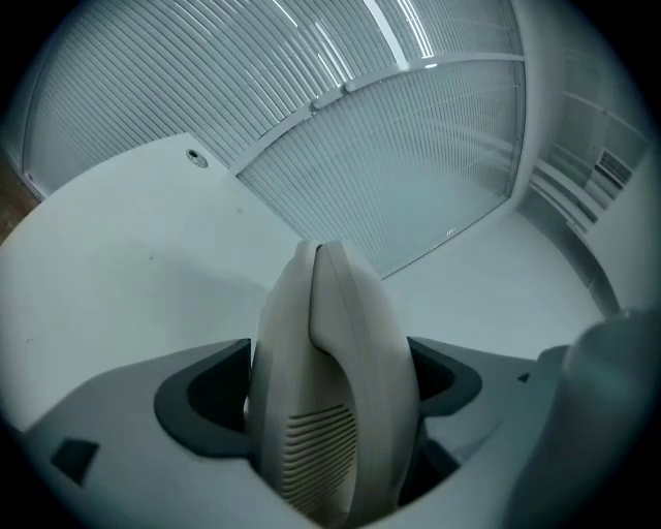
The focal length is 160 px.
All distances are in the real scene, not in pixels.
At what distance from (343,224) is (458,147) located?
0.693m

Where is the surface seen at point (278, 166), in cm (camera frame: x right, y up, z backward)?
(-18.1, 33.3, -46.7)

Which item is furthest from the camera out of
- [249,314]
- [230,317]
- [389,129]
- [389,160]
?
[389,160]

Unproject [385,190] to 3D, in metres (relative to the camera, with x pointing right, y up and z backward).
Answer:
(0.241, 0.328, -0.636)

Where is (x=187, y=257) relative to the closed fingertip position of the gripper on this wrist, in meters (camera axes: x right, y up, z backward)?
(-0.233, 0.063, -0.083)

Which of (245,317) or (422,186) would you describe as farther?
(422,186)

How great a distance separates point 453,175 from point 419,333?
0.979 meters

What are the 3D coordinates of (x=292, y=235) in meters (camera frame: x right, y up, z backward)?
(-0.165, 0.124, -0.646)

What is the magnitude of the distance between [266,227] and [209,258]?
0.271 m

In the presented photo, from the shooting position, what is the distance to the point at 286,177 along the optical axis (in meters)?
0.501

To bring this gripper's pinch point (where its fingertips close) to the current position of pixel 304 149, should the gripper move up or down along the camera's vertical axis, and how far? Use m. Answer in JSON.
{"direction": "up", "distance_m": 0.436}

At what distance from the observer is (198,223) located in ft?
0.788

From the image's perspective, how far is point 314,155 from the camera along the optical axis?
0.470 meters

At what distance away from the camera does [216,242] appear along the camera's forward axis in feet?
0.868

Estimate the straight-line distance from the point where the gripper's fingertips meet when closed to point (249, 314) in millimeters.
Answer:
216

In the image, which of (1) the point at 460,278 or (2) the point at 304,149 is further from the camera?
(1) the point at 460,278

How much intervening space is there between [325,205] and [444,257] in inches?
37.74

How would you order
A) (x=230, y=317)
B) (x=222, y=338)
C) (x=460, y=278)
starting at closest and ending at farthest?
(x=222, y=338) < (x=230, y=317) < (x=460, y=278)

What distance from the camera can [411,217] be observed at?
79.0 cm

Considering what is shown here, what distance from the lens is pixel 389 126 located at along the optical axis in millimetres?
436

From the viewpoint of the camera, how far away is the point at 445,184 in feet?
2.195

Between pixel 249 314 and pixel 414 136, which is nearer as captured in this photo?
pixel 249 314

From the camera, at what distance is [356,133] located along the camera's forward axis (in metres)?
0.441

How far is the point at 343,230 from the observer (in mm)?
750

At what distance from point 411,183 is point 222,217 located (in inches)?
29.66

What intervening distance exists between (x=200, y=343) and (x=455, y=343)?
4.022 feet

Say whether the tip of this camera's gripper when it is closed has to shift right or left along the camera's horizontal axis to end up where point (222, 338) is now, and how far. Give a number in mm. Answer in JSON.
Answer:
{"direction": "left", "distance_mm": 164}
